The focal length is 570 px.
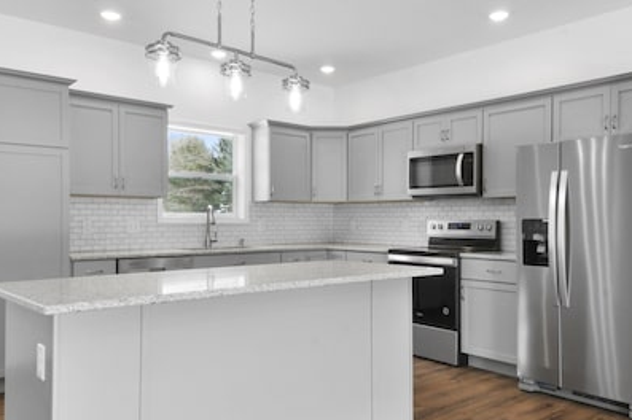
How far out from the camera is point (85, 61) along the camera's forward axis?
200 inches

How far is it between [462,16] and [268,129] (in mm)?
2356

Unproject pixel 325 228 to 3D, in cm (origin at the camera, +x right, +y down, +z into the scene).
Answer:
(12, 22, 683)

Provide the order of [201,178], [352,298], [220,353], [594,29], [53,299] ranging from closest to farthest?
[53,299], [220,353], [352,298], [594,29], [201,178]

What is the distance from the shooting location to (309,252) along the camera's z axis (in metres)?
5.89

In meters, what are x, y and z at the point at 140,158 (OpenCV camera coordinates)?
(-1.51, -0.45, 5.07)

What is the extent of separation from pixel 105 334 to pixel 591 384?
9.89 ft

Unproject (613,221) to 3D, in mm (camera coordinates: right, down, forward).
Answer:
(1888, 75, 3533)

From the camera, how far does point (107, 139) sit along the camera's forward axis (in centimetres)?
488

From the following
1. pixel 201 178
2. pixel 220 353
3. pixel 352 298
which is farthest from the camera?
pixel 201 178

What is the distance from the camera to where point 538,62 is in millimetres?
4850

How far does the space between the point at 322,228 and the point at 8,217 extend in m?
3.47

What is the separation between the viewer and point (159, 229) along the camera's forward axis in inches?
216

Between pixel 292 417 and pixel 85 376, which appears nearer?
pixel 85 376

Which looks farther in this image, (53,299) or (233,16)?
(233,16)

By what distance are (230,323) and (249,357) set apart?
18cm

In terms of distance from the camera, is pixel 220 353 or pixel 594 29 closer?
pixel 220 353

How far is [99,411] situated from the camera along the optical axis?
2165 mm

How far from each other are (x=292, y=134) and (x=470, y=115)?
2000mm

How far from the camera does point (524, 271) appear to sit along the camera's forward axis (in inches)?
159

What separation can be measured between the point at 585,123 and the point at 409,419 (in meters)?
2.54

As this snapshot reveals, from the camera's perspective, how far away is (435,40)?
512 centimetres

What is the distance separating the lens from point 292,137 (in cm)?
620
